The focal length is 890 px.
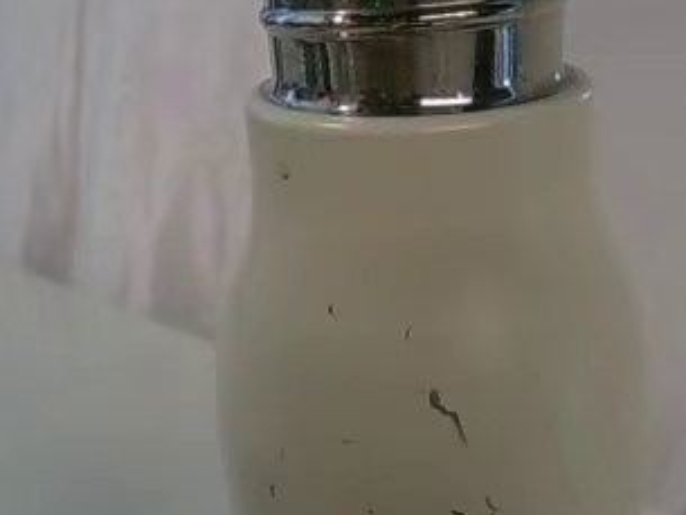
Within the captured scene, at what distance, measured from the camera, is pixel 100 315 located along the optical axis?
0.644m

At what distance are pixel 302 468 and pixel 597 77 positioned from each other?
423 millimetres

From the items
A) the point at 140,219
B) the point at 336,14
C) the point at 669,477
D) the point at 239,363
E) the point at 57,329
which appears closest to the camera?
the point at 336,14

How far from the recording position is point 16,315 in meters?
0.624

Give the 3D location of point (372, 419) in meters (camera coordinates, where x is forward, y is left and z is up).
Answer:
(0.118, -0.004, -0.022)

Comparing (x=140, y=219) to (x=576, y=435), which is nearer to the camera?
(x=576, y=435)

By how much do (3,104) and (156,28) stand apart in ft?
0.540

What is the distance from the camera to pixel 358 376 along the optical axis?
0.117 metres

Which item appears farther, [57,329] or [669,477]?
[57,329]

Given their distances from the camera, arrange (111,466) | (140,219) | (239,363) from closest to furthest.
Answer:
1. (239,363)
2. (111,466)
3. (140,219)

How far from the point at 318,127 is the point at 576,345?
4.5 cm

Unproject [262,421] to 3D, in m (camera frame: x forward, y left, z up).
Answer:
(0.128, 0.012, -0.024)

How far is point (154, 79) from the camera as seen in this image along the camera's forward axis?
2.126ft

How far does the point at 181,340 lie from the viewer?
62.6 cm

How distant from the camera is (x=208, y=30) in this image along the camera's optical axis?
0.618 metres

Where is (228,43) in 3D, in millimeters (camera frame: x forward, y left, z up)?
(614, 77, 144)

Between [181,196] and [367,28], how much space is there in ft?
1.851

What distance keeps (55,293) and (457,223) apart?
1.996 feet

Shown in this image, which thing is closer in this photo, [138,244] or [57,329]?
[57,329]

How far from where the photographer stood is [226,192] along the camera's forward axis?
25.12 inches

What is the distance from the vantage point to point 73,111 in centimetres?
68.9

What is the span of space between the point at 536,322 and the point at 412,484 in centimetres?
2.8

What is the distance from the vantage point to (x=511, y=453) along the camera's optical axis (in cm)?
11.8
